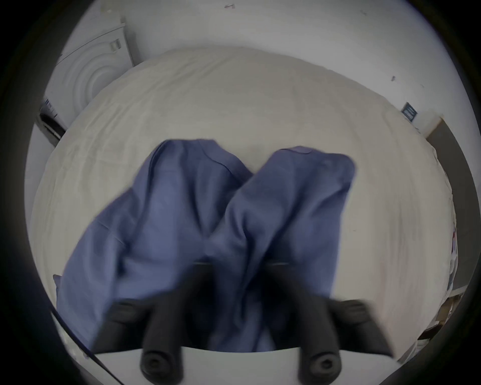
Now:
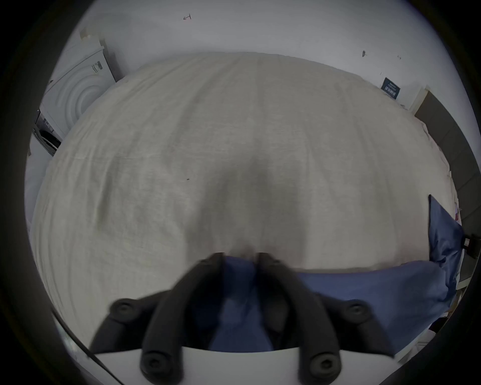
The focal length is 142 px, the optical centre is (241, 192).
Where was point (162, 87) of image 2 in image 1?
[235, 82]
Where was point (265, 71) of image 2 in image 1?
[339, 95]
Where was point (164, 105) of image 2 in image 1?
[271, 117]
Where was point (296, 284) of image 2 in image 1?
on the gripper
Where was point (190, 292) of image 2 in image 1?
on the gripper
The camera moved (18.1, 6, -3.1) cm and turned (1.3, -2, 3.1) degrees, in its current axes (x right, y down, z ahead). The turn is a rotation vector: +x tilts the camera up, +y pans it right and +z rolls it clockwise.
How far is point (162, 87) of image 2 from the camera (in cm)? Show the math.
Same point in image 1: (235, 82)
Lens distortion: too large to triangulate
Estimated depth ≈ 25.3 cm
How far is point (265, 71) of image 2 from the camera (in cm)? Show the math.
Same point in image 1: (339, 95)
Lens distortion: too large to triangulate
Estimated depth ≈ 27.5 cm
